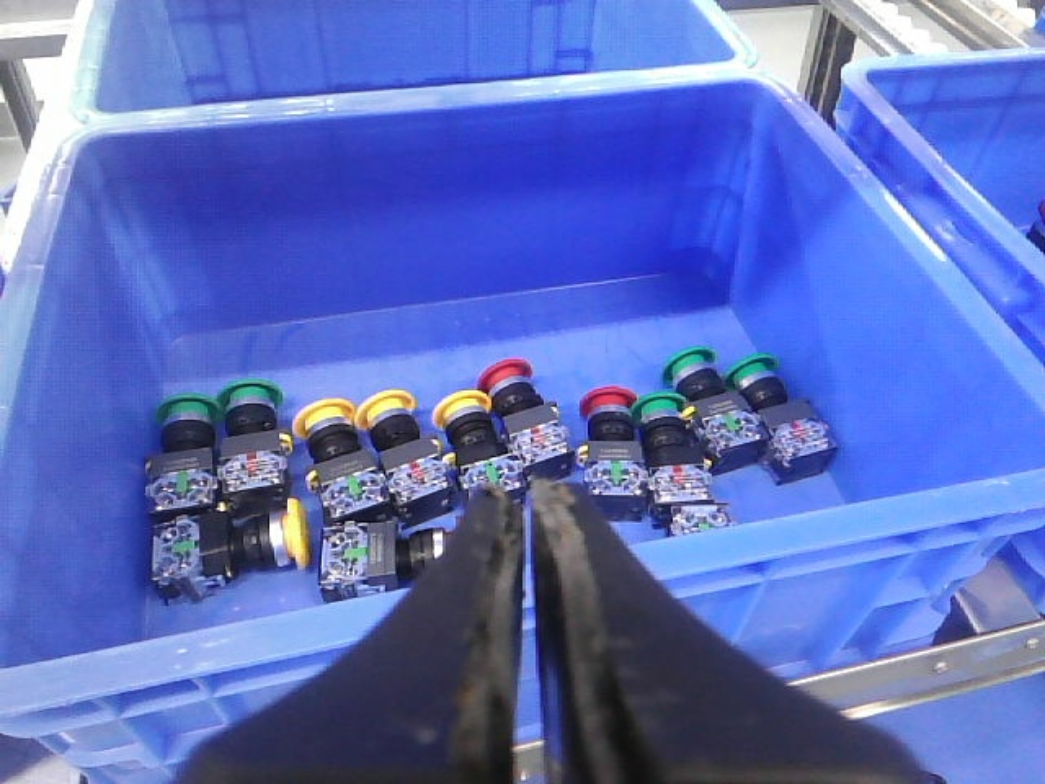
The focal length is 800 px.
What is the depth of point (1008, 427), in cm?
35.2
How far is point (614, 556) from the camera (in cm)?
9.0
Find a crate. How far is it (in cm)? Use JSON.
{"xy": [154, 53], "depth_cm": 62.7}
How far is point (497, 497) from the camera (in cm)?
10.7
